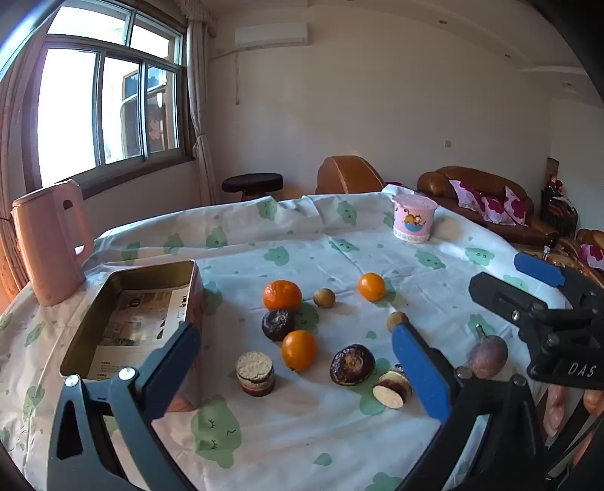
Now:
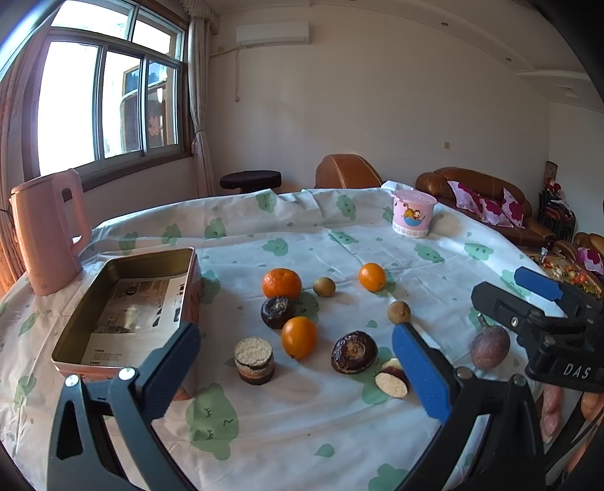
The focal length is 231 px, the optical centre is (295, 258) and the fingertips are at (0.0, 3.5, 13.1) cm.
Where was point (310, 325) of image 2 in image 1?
[310, 338]
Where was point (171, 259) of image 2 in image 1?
[173, 271]
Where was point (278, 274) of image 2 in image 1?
[278, 286]
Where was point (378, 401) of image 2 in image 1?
[376, 412]
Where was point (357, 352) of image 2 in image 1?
[355, 365]
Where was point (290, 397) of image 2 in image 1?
[291, 408]
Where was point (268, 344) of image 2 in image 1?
[268, 358]
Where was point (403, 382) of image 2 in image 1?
[399, 394]
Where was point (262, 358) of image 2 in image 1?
[263, 372]
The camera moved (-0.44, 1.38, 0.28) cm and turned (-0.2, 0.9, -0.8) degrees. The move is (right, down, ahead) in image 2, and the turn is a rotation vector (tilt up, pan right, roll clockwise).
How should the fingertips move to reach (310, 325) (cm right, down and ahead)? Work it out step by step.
In image 1: (310, 338)
Lens distortion: too large to triangulate
Depth by eye ≈ 20.6 cm
Right of the camera = (x - centre x) * depth / focal length = (310 - 295) * 20.6 / 231 = 1.3 cm
Down from the camera = (y - centre y) * depth / focal length = (325 - 258) * 20.6 / 231 = 6.0 cm
From the fingertips = (right, down, depth) - fingertips = (1.3, 6.0, 20.6) - (0.0, 3.5, 13.1) = (1.3, 2.5, 7.5) cm
Between the fingers? no
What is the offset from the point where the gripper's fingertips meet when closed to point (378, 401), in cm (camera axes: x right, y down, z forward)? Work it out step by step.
In image 1: (376, 412)
Lens distortion: too large to triangulate
Depth by eye ≈ 15.6 cm
Right of the camera ≈ 6.9 cm
Down from the camera ≈ 11.8 cm
From the fingertips = (right, down, depth) - fingertips = (6.9, 11.8, 15.6) - (0.0, 3.5, 13.1) = (6.9, 8.3, 2.5) cm
Between the fingers? no
